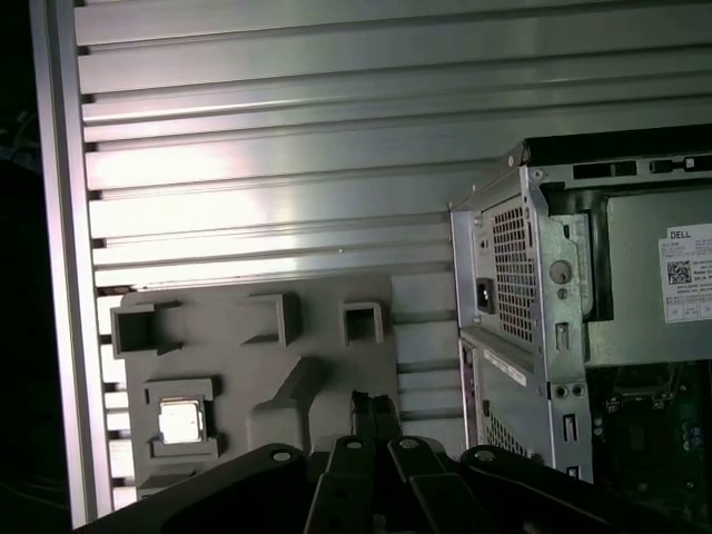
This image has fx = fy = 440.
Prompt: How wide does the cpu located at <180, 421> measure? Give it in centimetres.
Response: Probably around 3.5 centimetres.

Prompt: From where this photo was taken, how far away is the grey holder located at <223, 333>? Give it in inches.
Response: Roughly 13.9 inches.

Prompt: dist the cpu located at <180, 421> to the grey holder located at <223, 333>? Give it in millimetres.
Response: About 74 millimetres apart.

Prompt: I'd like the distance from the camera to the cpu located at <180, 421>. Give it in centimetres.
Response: About 34.1 centimetres.

